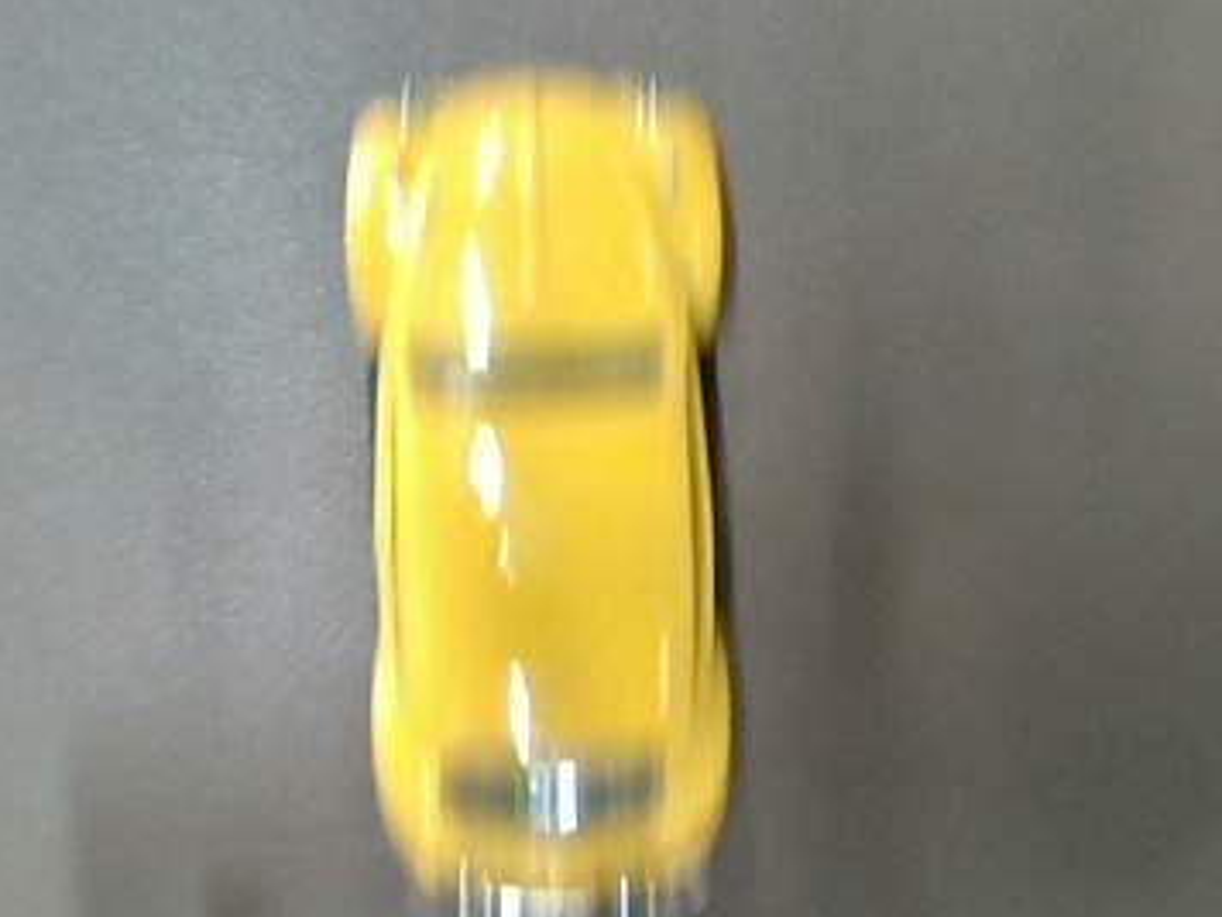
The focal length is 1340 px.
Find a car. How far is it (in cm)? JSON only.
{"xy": [544, 520], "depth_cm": 15.0}
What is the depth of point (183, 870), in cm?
18.2
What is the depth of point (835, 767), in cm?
18.0
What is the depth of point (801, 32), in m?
0.175
